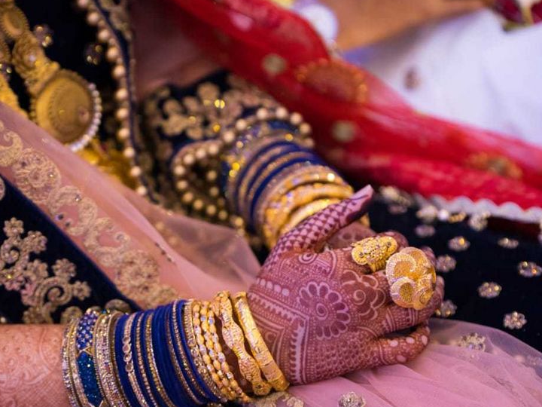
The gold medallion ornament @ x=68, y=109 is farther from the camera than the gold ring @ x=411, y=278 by 14.7 cm.
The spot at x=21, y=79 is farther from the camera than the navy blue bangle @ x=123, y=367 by 11.0 cm.
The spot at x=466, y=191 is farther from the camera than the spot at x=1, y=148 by 15.7 cm.
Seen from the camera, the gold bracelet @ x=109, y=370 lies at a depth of 62.5 cm.
